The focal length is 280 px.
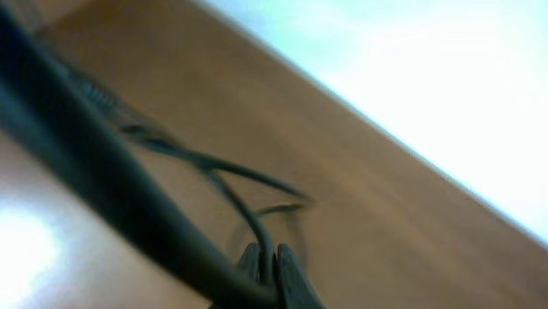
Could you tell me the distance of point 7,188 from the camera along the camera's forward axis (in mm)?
536

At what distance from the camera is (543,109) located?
0.33 meters

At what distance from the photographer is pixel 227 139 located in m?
0.56

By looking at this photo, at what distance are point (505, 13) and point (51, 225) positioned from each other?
28.61 inches

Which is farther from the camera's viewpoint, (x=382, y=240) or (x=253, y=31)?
(x=253, y=31)

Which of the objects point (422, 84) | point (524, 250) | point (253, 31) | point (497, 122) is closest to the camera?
point (497, 122)

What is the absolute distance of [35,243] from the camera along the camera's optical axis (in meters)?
0.49

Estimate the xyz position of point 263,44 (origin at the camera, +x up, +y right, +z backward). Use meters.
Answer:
(0.258, -0.025, -0.667)

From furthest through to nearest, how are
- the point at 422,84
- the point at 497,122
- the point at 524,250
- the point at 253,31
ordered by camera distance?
the point at 253,31
the point at 524,250
the point at 422,84
the point at 497,122

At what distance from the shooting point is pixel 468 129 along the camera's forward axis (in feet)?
1.37

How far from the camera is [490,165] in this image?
43.3 centimetres

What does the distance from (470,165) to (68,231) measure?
70.0 cm

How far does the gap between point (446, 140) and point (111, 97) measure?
66.8 cm

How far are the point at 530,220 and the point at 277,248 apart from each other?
406mm

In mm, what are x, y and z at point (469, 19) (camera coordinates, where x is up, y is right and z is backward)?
(151, 218, -317)

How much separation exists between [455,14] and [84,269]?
25.60 inches

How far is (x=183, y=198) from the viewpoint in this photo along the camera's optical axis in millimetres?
515

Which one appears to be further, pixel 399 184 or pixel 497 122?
pixel 399 184

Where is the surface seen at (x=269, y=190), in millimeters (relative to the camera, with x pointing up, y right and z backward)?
(-66, -8, -516)

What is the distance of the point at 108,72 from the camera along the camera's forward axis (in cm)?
65.0

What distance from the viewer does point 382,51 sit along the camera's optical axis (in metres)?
0.43

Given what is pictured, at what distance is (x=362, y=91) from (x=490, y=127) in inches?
8.27

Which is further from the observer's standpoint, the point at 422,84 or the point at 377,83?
the point at 377,83
